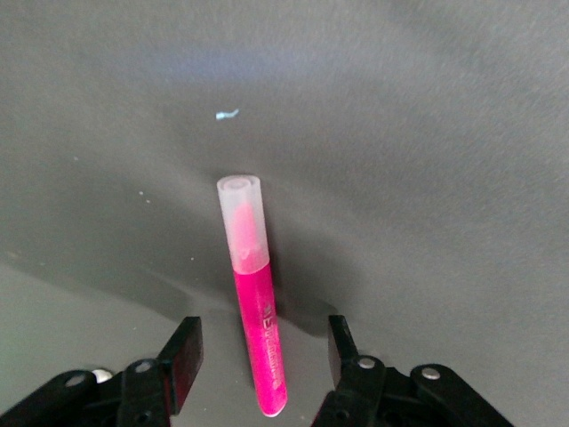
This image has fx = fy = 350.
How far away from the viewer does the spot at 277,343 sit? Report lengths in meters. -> 0.163 meters.
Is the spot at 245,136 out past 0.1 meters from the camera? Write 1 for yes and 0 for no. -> 1
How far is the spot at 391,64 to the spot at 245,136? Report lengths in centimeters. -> 5.2 centimeters.
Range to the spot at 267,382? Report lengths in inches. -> 6.7 inches.
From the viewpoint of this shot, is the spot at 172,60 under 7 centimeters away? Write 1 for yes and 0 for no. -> 0
